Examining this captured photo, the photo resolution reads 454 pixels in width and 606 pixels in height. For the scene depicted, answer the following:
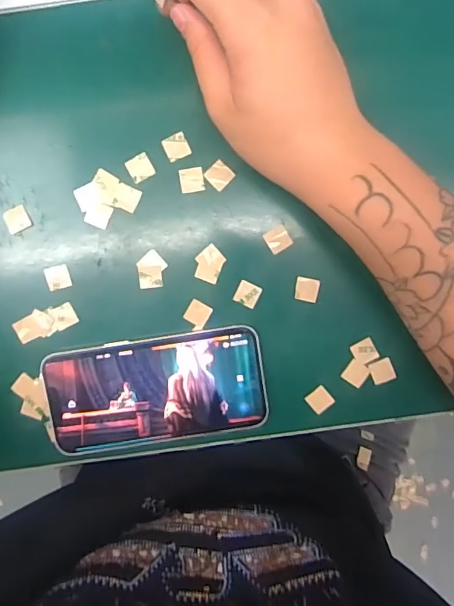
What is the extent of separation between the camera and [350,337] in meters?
0.326

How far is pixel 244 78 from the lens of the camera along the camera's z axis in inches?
8.95

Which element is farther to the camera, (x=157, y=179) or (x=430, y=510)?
(x=430, y=510)

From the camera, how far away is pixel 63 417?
0.321m

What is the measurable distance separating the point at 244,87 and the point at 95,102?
0.121 m

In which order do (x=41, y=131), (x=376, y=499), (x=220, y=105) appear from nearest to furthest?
(x=220, y=105) → (x=41, y=131) → (x=376, y=499)

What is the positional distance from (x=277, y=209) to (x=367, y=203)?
75mm

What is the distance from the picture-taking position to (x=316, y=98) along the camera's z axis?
0.237m

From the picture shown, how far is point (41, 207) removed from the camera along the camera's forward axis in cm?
31.4

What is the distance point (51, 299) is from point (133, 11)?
189 mm

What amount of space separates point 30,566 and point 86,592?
34mm

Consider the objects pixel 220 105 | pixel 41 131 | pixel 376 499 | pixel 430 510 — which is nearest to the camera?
pixel 220 105

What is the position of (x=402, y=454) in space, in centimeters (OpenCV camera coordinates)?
(19.7, 17.1, 53.7)

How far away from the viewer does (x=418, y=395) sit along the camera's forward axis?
325 millimetres

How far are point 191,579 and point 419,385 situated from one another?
0.189 metres

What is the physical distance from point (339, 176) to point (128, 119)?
144 mm

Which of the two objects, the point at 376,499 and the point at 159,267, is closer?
the point at 159,267

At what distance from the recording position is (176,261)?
0.317 meters

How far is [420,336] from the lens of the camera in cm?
28.6

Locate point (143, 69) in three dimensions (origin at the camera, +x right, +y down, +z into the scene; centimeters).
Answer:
(-5.3, -14.8, 30.1)

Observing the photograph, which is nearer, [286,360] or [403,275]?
[403,275]

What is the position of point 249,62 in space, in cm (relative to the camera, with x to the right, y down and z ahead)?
(1.0, -11.3, 22.4)

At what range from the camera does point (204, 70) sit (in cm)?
25.1
